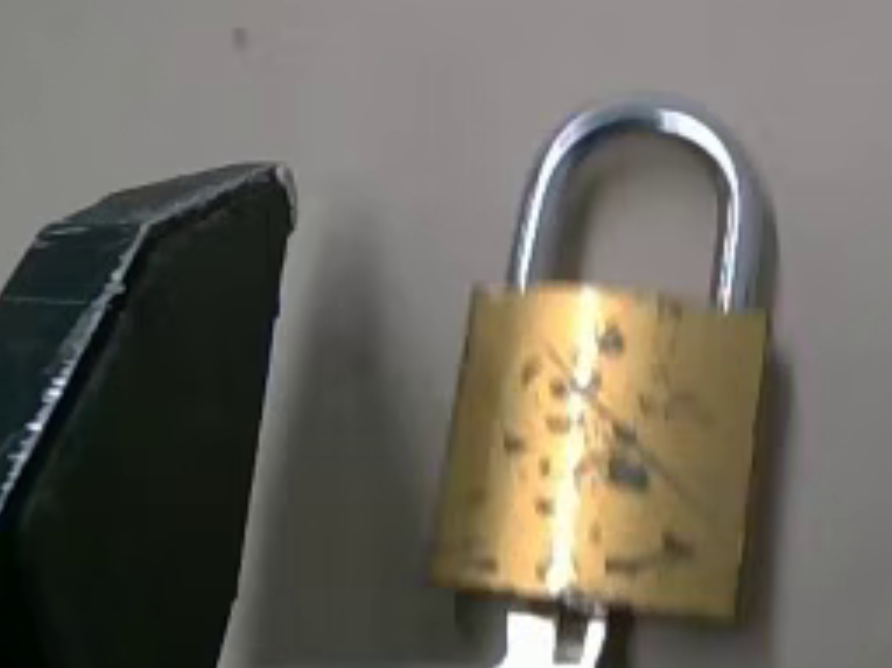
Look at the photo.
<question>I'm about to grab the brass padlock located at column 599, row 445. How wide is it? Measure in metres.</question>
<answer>0.022 metres.</answer>
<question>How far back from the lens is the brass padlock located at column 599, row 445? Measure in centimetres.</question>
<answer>9.7 centimetres.</answer>
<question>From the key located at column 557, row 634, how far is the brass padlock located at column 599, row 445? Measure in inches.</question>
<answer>0.6 inches.</answer>
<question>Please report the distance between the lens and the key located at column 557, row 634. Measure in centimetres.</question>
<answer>10.1 centimetres.</answer>
